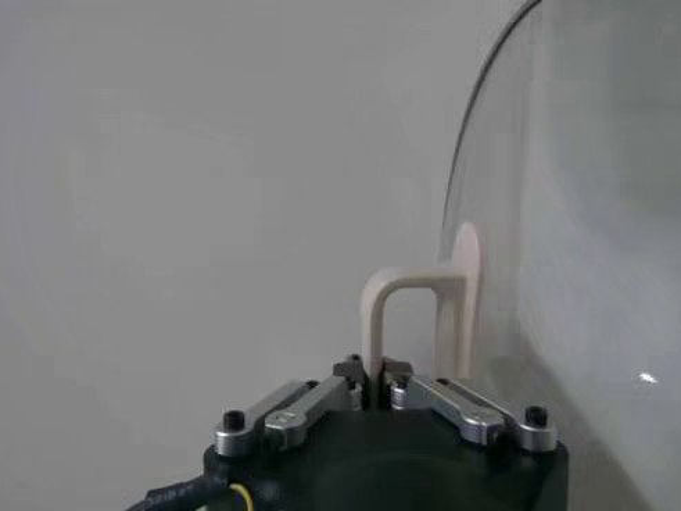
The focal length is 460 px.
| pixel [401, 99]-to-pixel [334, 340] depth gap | 9.7 cm |
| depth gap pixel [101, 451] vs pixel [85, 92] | 16.1 cm |
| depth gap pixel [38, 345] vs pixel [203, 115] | 10.9 cm |
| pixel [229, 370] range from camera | 67.9 cm |
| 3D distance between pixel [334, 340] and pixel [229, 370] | 16.5 cm |
